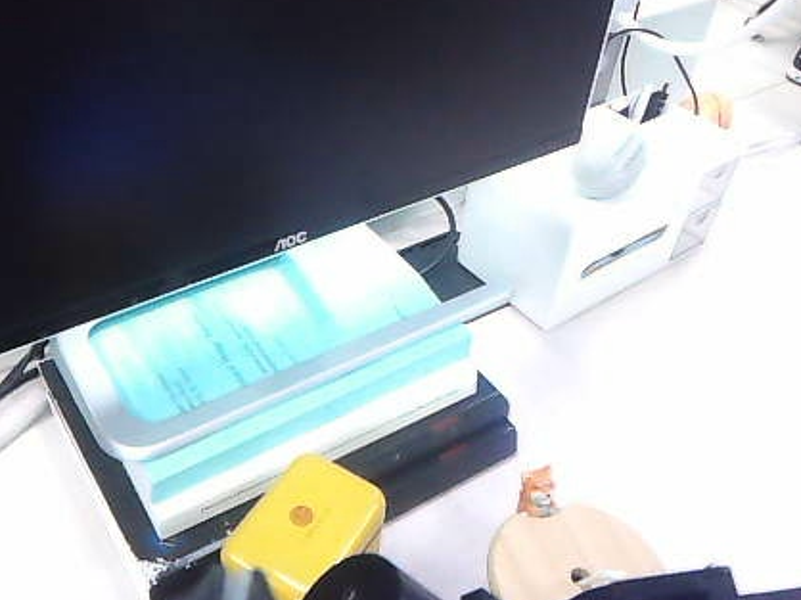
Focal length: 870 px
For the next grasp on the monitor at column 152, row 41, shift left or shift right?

left

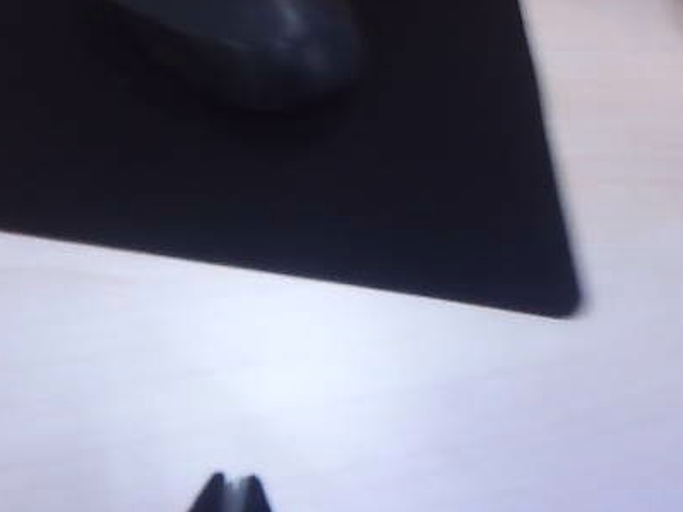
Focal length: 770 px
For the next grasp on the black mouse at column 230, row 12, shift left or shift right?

left

